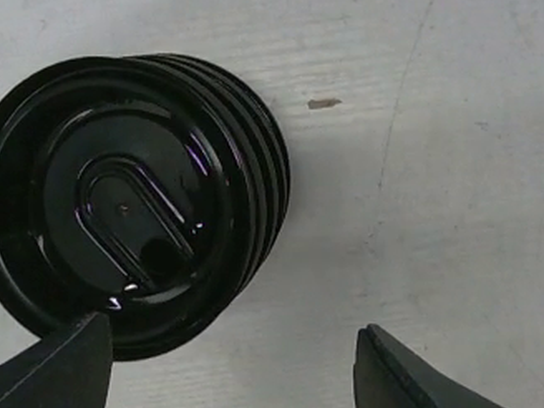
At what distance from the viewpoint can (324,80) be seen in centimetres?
25.5

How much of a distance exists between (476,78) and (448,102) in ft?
0.04

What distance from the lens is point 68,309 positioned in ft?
0.68

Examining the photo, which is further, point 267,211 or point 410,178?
point 410,178

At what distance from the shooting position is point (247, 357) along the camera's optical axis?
0.27 m

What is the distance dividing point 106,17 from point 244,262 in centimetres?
12.5

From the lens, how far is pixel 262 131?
0.700ft

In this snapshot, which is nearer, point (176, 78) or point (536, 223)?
point (176, 78)

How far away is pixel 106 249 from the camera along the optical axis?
211mm

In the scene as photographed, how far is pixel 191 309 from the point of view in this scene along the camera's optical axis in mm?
191

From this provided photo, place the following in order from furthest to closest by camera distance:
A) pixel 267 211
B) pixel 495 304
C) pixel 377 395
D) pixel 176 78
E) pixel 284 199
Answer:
pixel 495 304, pixel 284 199, pixel 267 211, pixel 176 78, pixel 377 395

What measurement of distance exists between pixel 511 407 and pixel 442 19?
0.507 ft

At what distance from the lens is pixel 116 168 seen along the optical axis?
8.17 inches

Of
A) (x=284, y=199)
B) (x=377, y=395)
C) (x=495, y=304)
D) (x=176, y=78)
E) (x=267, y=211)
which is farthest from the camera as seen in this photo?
(x=495, y=304)

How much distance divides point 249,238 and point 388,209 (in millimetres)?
83

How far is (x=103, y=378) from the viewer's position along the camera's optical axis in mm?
142

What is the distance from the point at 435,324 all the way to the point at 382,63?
10.4cm

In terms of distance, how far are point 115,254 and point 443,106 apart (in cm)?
13.4

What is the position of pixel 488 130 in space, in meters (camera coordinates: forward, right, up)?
(0.252, 0.082, 0.028)

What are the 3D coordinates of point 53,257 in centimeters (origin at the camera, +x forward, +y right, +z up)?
(21.7, -7.4, -1.8)

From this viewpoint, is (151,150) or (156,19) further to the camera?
(156,19)

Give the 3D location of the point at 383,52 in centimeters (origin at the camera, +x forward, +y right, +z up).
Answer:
(25.2, 4.2, 5.7)

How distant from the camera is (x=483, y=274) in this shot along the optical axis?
0.26 m
